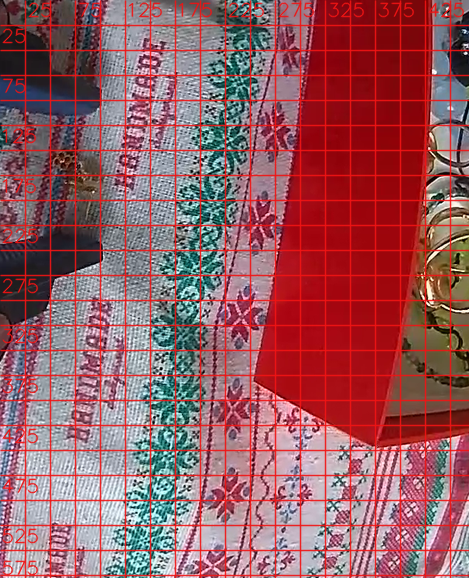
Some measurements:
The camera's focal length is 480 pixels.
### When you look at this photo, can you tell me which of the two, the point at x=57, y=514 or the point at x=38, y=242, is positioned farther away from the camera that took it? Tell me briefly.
It's the point at x=57, y=514.

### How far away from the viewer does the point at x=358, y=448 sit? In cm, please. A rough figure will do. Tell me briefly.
That's 17 cm.

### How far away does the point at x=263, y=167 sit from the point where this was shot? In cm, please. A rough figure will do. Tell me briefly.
Roughly 14 cm from the viewpoint.

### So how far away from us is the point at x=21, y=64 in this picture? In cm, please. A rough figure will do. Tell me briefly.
Estimated at 7 cm.

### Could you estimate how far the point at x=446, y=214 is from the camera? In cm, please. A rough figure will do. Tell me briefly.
Roughly 14 cm from the viewpoint.

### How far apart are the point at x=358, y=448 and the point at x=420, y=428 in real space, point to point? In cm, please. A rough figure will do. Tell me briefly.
That's roughly 7 cm.

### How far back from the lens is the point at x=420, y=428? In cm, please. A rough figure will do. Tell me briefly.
Estimated at 11 cm.

